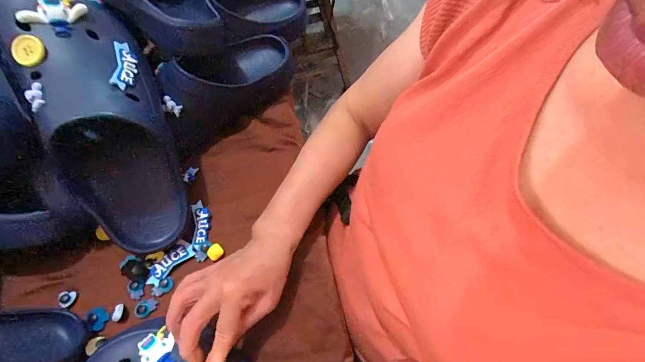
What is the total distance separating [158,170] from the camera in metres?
0.41

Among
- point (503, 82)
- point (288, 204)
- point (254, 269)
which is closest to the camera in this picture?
point (503, 82)

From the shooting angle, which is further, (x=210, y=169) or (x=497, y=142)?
(x=210, y=169)

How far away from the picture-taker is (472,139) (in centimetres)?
21.4

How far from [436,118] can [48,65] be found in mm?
374

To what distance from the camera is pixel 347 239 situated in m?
0.37

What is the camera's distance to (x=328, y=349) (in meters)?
0.34

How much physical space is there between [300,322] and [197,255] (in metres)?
0.15

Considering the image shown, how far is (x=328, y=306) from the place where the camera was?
14.11 inches

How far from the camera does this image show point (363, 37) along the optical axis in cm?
149.2

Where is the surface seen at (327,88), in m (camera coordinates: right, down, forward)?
(0.019, -0.382, 1.281)

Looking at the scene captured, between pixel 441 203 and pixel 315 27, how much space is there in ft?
4.40

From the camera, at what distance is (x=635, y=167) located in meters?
0.15

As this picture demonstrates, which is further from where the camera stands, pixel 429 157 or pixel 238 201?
pixel 238 201

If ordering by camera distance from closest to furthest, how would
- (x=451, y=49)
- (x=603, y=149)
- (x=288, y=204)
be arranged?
(x=603, y=149) < (x=451, y=49) < (x=288, y=204)

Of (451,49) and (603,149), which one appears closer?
(603,149)

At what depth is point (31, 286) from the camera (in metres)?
0.39

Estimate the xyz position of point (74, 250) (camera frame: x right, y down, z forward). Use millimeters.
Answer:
(-312, 88, 388)

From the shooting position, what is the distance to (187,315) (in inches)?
11.58

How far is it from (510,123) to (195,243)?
36.3cm

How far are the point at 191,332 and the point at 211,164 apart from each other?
22.9 cm

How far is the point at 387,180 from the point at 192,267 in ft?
0.89

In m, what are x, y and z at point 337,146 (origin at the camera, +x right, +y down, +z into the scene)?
(0.020, -0.043, 0.393)
